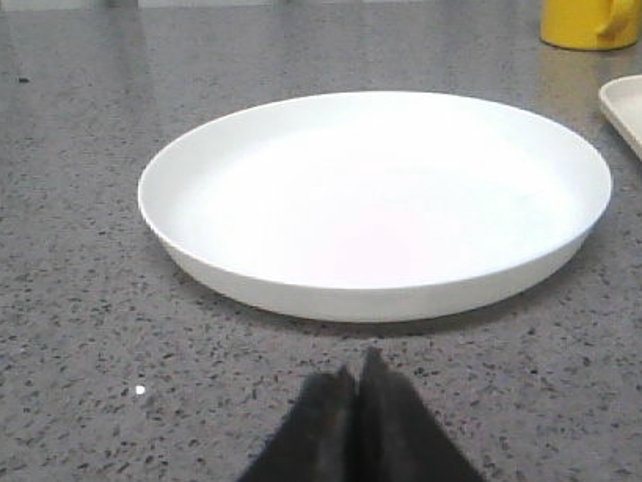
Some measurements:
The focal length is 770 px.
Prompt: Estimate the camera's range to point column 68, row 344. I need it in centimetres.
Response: roughly 24.9 centimetres

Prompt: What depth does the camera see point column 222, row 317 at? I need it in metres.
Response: roughly 0.258 metres

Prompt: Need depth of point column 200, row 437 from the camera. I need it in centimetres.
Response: roughly 20.7 centimetres

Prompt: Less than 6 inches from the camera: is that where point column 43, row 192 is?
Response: no

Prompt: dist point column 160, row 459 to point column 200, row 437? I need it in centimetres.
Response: roughly 1.2 centimetres

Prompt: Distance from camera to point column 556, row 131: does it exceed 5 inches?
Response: yes

